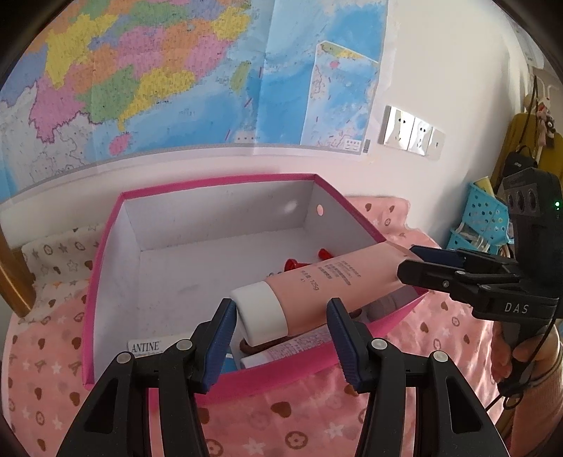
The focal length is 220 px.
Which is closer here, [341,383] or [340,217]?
[341,383]

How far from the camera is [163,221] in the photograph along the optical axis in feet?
0.90

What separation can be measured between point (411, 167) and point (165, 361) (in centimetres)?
56.4

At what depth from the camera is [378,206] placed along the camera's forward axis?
43.7 centimetres

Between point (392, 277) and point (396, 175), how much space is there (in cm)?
38.3

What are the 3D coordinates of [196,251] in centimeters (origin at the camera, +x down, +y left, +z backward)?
(0.6, 13.0, -30.9)

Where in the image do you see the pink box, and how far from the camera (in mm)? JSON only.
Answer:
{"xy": [106, 267], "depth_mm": 155}

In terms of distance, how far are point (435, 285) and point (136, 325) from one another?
0.971 ft

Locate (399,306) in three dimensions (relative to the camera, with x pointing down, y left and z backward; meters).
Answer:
(0.065, -0.129, -0.207)

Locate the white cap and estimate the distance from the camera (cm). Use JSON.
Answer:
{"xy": [259, 315], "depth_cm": 11.3}

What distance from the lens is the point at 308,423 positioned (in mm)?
158

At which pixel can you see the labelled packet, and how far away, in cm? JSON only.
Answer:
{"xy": [150, 346], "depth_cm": 16.6}

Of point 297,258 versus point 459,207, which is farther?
point 459,207

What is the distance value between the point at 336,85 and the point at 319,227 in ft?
0.79

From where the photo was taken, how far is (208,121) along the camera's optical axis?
0.25 m

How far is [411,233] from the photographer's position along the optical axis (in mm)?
459

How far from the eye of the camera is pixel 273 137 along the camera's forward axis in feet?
0.97

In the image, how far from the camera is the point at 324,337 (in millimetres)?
212

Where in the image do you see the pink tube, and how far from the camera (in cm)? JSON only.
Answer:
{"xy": [327, 281], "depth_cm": 13.5}

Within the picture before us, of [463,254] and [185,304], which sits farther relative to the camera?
[185,304]

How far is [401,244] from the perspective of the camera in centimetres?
41.5
